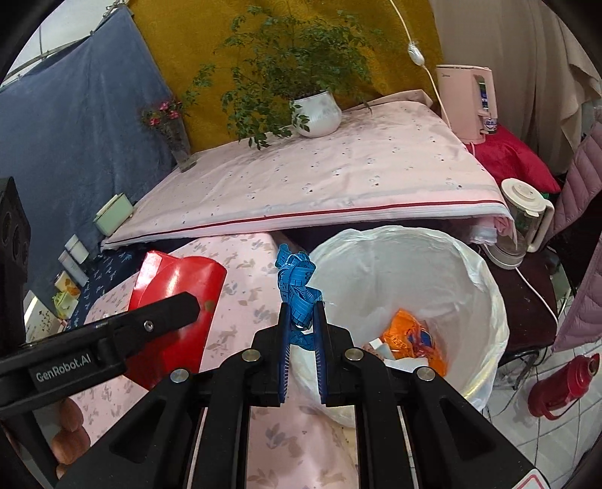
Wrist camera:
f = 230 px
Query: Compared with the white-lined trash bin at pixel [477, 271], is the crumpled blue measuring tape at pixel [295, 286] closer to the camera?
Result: Yes.
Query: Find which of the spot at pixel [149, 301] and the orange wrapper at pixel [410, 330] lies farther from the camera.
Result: The orange wrapper at pixel [410, 330].
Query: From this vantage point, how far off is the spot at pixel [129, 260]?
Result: 70.4 cm.
